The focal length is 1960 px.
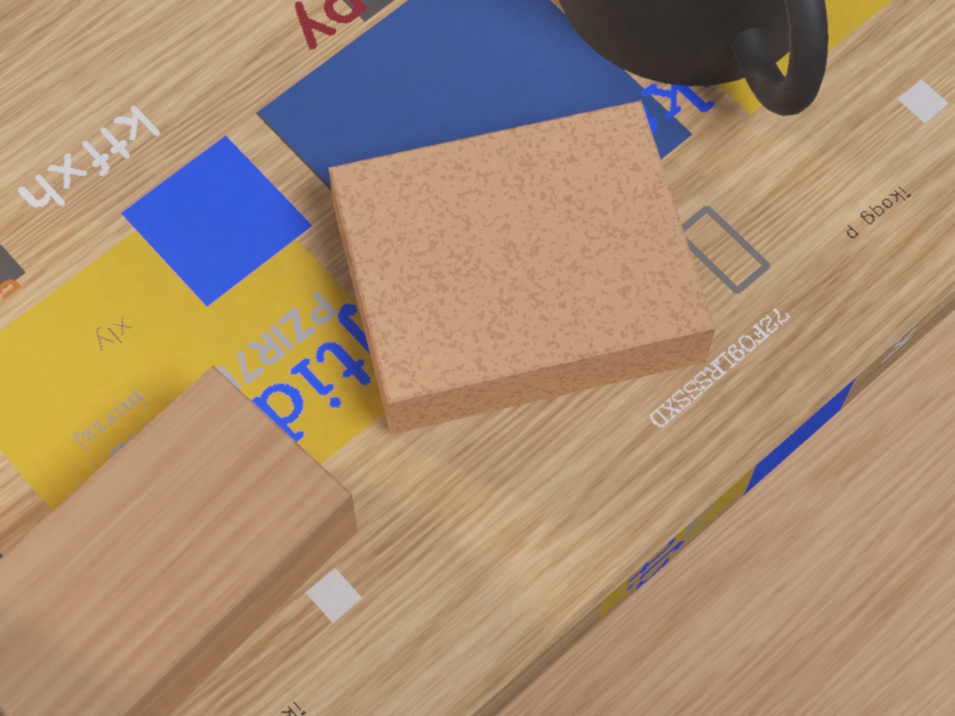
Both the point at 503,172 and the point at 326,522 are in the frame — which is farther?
the point at 503,172

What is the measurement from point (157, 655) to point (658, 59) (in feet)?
0.740

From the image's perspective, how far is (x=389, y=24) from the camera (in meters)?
0.589

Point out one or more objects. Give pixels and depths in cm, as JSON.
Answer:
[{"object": "box", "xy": [519, 267], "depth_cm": 53.0}]

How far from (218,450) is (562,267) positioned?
10.6cm

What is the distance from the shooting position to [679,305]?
526mm

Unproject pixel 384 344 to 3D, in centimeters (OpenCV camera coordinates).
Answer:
(-2.5, -0.4, 52.1)

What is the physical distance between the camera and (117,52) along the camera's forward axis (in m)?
0.584

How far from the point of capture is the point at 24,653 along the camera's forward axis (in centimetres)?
47.9

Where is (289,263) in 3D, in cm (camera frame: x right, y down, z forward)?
(-5.3, -2.7, 55.7)

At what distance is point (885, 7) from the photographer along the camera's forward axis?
593 mm

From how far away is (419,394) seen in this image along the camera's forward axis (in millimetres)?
516

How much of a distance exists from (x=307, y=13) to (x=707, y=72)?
0.397 ft

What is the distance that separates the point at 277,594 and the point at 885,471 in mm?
1037

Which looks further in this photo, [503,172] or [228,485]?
[503,172]

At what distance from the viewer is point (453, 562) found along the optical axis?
52.3cm

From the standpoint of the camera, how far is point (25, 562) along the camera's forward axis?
0.488 m

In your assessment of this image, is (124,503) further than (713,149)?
No
